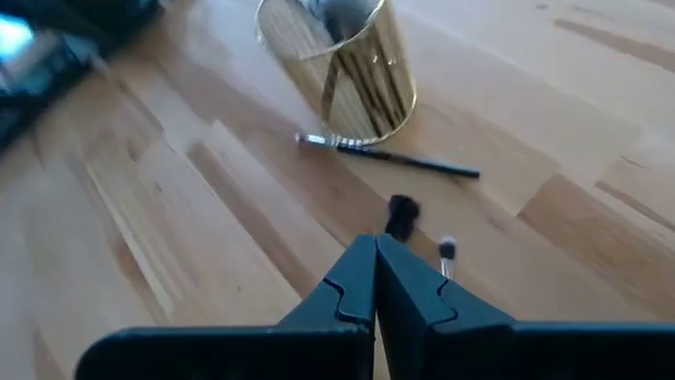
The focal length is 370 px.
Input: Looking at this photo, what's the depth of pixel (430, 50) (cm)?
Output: 28.7 cm
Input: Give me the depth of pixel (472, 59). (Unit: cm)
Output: 27.1 cm
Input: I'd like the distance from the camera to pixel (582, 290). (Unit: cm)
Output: 19.4 cm
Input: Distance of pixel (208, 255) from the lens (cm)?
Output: 28.5 cm
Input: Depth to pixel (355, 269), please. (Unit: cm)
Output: 8.1 cm
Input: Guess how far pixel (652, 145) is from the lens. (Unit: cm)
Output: 20.8 cm
